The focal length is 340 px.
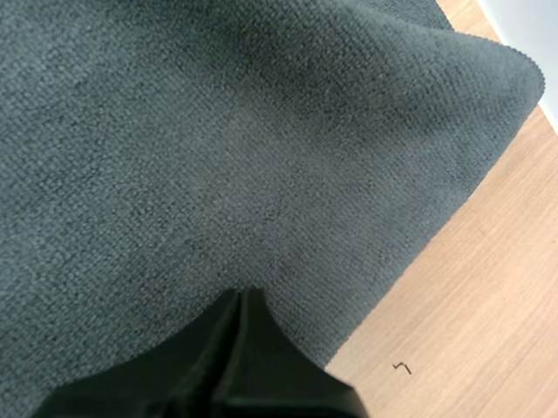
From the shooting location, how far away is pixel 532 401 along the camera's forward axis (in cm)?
15.6

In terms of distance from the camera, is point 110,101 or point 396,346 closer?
point 110,101

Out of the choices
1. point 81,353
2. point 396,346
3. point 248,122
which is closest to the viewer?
point 81,353

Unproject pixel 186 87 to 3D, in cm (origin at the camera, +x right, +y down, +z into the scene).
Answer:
(-3.3, -4.2, 11.4)

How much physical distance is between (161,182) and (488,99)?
0.417ft

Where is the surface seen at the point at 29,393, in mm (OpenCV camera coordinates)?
(-72, 52, 96)

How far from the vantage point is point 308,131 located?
124mm

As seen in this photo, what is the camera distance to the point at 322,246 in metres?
0.121

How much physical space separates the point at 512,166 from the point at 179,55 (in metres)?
0.161

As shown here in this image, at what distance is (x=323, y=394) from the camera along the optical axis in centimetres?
5.0

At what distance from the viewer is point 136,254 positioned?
105 mm

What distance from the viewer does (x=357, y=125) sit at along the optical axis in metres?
0.126

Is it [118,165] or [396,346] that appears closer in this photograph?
[118,165]

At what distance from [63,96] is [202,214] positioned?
56mm

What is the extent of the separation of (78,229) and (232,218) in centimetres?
4.7

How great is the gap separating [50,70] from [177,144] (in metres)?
0.043

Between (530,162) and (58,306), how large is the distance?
212mm

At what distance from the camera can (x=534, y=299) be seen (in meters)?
0.162

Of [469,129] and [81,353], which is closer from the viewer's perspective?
[81,353]

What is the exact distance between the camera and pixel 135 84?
110 millimetres

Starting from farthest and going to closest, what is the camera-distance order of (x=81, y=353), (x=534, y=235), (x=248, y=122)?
(x=534, y=235), (x=248, y=122), (x=81, y=353)

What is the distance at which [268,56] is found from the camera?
115 mm

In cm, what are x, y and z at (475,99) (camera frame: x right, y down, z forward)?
(7.5, -4.4, 13.0)
